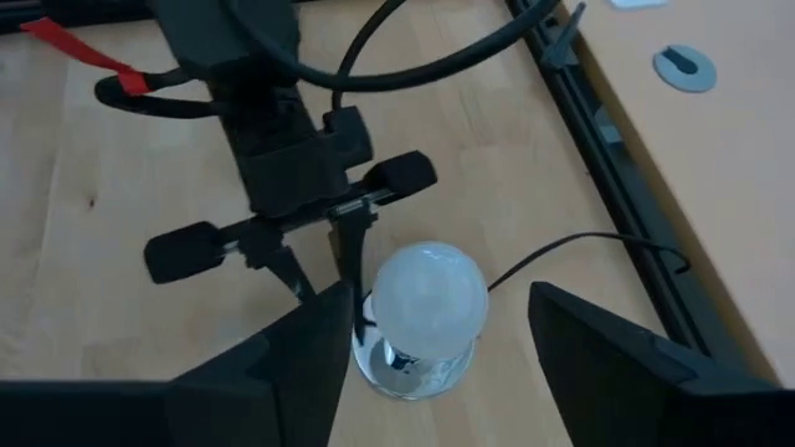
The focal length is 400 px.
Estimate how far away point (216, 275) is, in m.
0.34
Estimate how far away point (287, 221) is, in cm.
24.3
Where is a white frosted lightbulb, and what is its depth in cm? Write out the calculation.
Pixel: (429, 289)
Edges: (430, 242), (430, 358)
Size in pixels = 358 − 242 = 116 px
Actual size ≈ 5.8 cm
Depth = focal length × actual size / size in pixels = 400 × 5.8 / 116 = 20.0 cm
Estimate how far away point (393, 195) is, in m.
0.27
